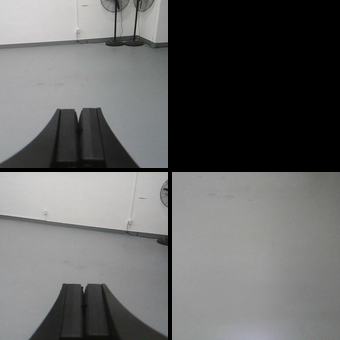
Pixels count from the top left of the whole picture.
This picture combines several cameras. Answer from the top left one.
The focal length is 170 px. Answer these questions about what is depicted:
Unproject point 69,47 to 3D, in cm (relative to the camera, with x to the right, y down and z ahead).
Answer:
(-30.1, -78.2, 365.2)

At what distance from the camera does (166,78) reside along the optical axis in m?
2.20

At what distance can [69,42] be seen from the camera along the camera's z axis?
3877mm

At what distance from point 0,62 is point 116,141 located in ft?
10.60

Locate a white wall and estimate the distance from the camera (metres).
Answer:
(23, 17), 3.529 metres

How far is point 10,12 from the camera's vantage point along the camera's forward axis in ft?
11.31

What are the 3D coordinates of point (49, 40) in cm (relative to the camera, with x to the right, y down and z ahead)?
(-76.1, -96.7, 381.0)

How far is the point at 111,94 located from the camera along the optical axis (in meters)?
1.91

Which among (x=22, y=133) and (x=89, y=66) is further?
(x=89, y=66)

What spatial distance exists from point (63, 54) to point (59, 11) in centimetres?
101.9

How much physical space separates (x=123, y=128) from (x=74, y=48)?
2.49 metres

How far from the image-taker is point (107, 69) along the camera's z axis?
2538mm

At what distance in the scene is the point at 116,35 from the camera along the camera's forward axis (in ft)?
12.32

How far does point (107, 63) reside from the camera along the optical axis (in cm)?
276.1

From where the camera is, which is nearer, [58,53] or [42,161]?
[42,161]

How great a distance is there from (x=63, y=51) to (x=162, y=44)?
1.94 metres

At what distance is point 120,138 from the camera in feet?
4.41

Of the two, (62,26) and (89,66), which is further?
(62,26)
